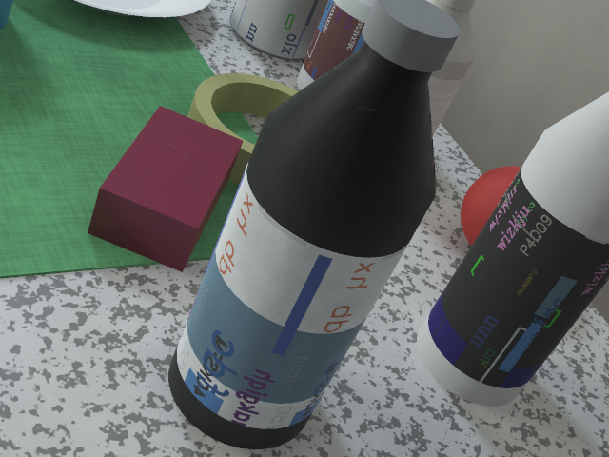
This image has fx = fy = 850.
Which one's nearer, the surface at (315, 61) or the block @ (165, 188)?
the block @ (165, 188)
Which has more distance from the camera: the surface at (452, 175) or the bottle @ (314, 233)?
the surface at (452, 175)
Find which of the surface at (568, 160) and the surface at (442, 280) lies farther from the camera.
the surface at (442, 280)
closer one? the surface at (446, 364) / the surface at (109, 6)
the surface at (446, 364)
